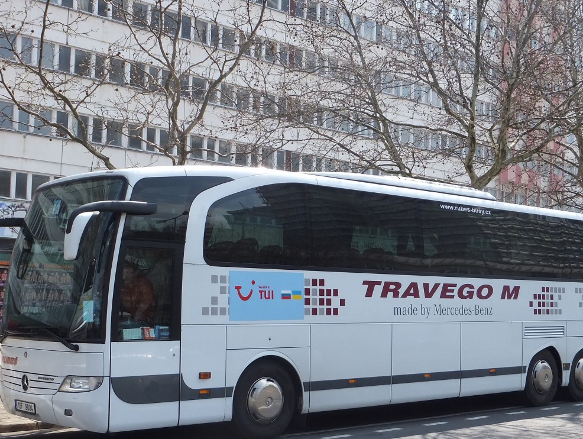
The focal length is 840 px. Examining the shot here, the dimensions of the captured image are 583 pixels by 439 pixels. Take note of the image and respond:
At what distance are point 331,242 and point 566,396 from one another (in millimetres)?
6886

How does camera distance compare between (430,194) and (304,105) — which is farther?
(304,105)

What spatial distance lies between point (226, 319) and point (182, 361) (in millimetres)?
785

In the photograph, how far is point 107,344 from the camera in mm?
9084

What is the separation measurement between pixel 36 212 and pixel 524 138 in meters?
17.8

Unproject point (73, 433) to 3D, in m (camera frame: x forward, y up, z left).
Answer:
(11.08, -2.83, 2.89)

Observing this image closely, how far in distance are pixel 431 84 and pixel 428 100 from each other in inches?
794

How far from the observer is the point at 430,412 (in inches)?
542

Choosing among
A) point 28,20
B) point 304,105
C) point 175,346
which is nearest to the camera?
point 175,346

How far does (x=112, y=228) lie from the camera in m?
9.41

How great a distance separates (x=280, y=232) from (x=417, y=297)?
287cm

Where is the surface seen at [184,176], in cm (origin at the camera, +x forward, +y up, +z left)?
(1009, 52, 129)

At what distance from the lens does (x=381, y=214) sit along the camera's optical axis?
12162 millimetres

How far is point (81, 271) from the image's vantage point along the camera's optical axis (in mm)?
9343

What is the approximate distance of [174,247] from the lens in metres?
9.81

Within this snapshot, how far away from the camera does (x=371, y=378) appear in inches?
464

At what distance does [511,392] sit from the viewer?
16.1 meters

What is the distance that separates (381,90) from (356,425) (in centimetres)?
1069

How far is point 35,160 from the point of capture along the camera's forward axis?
118ft

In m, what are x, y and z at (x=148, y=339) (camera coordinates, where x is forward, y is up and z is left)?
(9.48, -1.36, 1.61)

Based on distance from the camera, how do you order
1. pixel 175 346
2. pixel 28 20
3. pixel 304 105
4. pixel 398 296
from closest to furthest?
pixel 175 346 < pixel 398 296 < pixel 304 105 < pixel 28 20

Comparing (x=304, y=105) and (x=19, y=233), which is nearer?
(x=19, y=233)

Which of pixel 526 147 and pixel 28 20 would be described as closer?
pixel 526 147
